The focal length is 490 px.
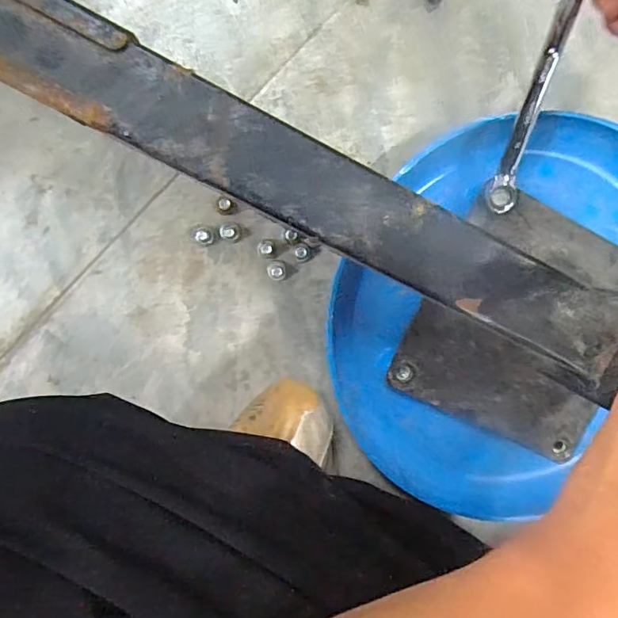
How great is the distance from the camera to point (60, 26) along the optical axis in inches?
8.00

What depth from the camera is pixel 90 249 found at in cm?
34.8

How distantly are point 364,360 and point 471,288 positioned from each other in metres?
0.146

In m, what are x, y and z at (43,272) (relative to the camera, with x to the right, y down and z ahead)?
(-0.187, -0.026, 0.346)

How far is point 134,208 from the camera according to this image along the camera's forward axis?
351mm

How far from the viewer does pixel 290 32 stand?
0.340m

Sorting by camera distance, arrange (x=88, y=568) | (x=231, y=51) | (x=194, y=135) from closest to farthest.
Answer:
(x=88, y=568) < (x=194, y=135) < (x=231, y=51)

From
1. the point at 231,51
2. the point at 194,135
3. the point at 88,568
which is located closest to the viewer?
the point at 88,568

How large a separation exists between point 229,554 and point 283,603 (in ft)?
0.103

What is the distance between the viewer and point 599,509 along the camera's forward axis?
6.31 inches

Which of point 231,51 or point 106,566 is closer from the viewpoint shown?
point 106,566

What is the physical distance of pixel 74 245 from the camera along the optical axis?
1.136ft

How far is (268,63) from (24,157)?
0.182 m

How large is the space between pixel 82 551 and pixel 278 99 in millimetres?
295

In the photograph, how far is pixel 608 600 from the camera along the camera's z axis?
0.480 feet

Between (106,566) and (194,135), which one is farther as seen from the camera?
(194,135)

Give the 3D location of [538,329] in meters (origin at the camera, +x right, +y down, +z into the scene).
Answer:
(0.113, 0.010, 0.242)

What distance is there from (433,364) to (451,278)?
0.136 metres

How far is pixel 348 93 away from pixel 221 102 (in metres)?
0.163

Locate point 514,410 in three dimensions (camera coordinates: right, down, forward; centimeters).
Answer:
(15.1, 7.4, 35.8)

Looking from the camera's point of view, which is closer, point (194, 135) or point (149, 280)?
point (194, 135)

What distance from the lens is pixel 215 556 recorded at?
0.201 metres

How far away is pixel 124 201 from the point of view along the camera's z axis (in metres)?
0.348
